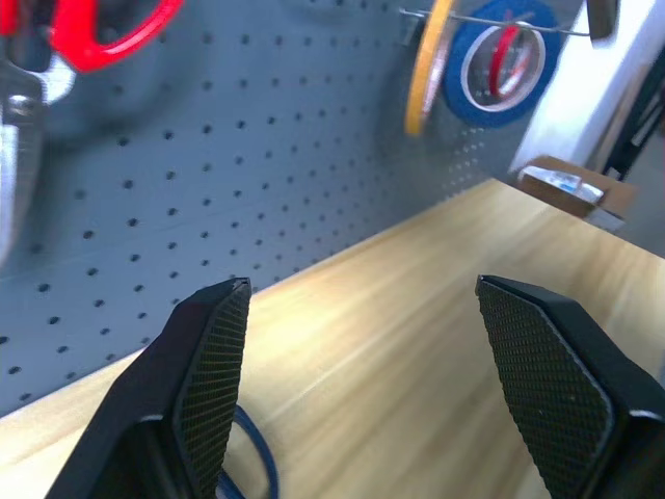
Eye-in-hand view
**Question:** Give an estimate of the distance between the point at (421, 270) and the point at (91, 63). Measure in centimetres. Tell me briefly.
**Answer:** I'd say 34.3cm.

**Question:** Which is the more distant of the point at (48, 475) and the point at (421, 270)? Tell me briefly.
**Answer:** Looks like the point at (421, 270).

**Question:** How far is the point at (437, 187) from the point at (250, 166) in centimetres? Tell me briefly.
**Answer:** 30.8cm

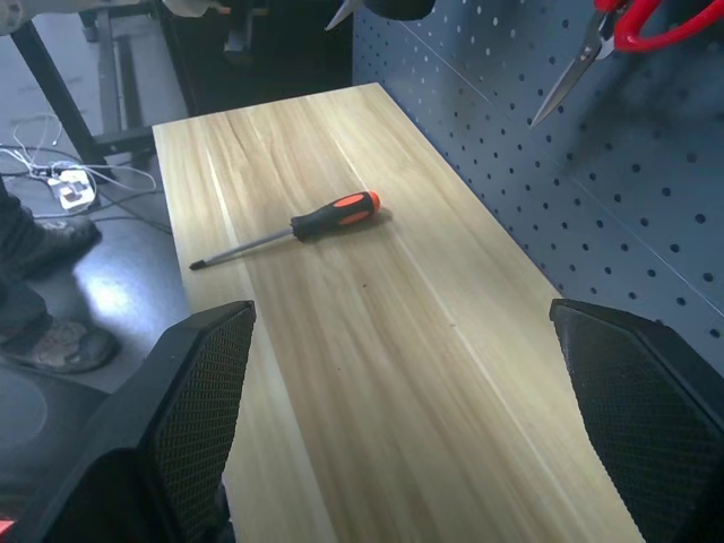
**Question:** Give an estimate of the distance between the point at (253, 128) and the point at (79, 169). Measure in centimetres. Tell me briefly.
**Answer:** I'd say 114.1cm.

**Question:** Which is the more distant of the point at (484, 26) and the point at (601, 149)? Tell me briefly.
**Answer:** Looks like the point at (484, 26).

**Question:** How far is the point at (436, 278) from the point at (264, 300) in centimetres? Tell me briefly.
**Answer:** 14.5cm

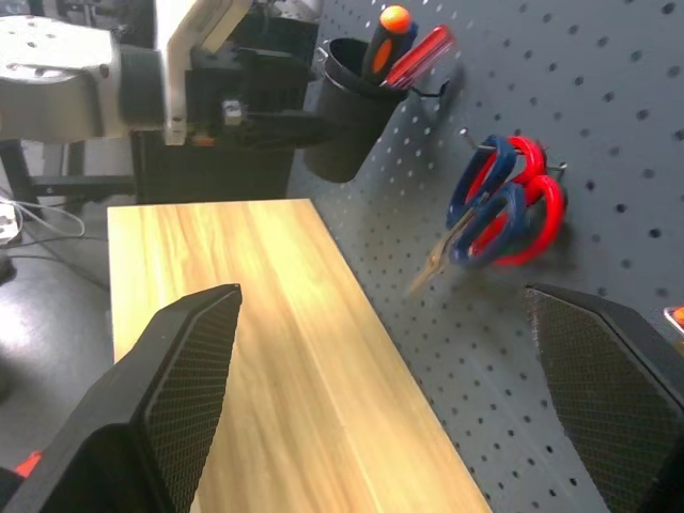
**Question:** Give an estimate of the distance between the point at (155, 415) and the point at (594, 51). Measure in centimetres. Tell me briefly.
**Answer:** I'd say 29.9cm.

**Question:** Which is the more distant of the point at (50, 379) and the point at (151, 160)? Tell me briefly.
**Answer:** Looks like the point at (50, 379).

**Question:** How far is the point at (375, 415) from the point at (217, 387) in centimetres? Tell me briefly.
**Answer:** 36.0cm

